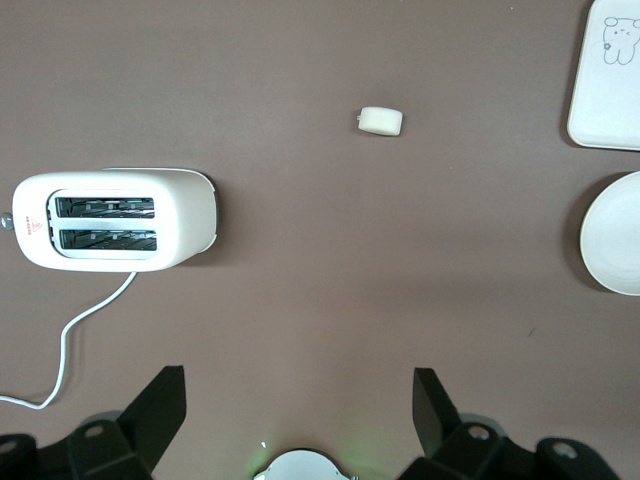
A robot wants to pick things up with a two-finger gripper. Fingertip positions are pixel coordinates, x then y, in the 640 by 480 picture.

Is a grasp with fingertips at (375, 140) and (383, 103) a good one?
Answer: Yes

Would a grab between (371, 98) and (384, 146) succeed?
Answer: Yes

